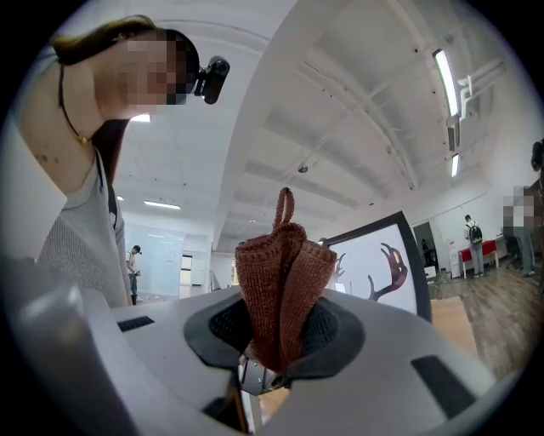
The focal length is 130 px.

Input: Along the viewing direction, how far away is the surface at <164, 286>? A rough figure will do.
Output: Roughly 3.7 meters
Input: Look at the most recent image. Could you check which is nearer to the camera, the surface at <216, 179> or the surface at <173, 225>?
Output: The surface at <216, 179>
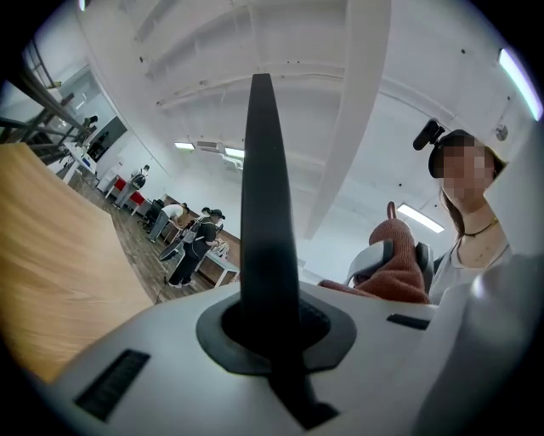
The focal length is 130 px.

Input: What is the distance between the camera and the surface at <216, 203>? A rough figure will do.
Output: Roughly 4.3 meters
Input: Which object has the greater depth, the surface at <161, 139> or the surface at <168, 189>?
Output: The surface at <168, 189>
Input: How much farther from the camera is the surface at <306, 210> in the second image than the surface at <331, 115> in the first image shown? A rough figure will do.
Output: 1.7 meters
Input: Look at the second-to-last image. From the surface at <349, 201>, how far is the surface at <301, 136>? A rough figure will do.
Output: Roughly 4.2 meters
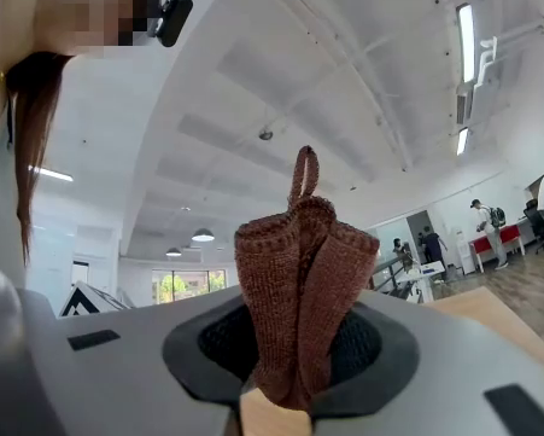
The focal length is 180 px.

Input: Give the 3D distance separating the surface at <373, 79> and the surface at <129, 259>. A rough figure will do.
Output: Roughly 9.1 meters
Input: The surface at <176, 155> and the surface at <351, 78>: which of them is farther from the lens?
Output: The surface at <176, 155>
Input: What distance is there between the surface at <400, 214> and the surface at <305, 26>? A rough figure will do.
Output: Roughly 6.0 meters
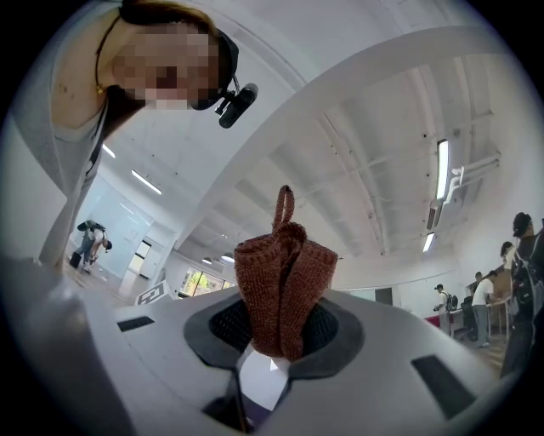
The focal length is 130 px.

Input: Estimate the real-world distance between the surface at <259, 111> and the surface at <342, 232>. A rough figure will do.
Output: Roughly 4.2 meters
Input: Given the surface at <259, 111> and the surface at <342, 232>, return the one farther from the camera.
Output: The surface at <342, 232>
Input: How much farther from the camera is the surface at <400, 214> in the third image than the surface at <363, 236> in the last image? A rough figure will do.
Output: 1.2 meters
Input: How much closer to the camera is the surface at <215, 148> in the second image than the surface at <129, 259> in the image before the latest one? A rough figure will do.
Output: 3.4 meters
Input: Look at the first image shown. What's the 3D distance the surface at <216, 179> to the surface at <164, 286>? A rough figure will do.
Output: Roughly 4.5 meters
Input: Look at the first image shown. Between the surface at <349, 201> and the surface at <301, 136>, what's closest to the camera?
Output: The surface at <301, 136>
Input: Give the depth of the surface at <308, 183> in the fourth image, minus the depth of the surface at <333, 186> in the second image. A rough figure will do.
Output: 1.6 meters
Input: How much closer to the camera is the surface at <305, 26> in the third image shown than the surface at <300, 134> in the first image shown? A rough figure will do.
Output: 1.0 meters
